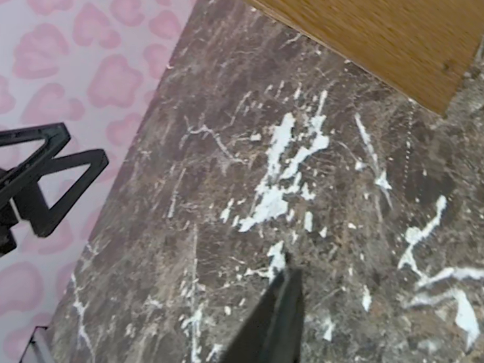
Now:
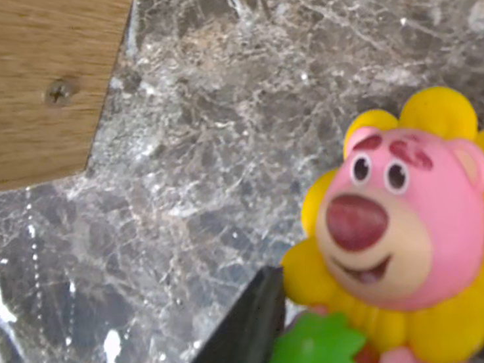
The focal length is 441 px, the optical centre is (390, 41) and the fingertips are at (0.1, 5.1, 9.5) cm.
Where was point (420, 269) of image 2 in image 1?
out of view
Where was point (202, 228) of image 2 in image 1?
out of view
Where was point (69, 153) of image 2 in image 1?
[440, 100]
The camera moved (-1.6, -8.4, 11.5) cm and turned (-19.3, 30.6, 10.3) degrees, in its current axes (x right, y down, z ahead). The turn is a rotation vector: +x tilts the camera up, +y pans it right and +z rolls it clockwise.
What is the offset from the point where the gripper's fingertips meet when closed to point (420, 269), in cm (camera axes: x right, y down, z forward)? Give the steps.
Match in image 1: out of view, so can't triangulate
Depth ≈ 8.0 cm
Right of the camera ≈ 0.5 cm
Down from the camera ≈ 3.9 cm
From the fingertips = (right, down, depth) − fingertips = (0.5, 3.9, 8.0) − (0.1, 5.1, 9.5) = (0.4, -1.2, -1.5) cm
Between the fingers? maybe
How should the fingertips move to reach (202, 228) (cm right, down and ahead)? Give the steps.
Match in image 1: out of view, so can't triangulate
Depth ≈ 13.3 cm
Right of the camera ≈ -5.7 cm
Down from the camera ≈ 5.3 cm
From the fingertips = (right, down, depth) − fingertips = (-5.7, 5.3, 13.3) − (0.1, 5.1, 9.5) = (-5.8, 0.2, 3.8) cm
Between the fingers? no
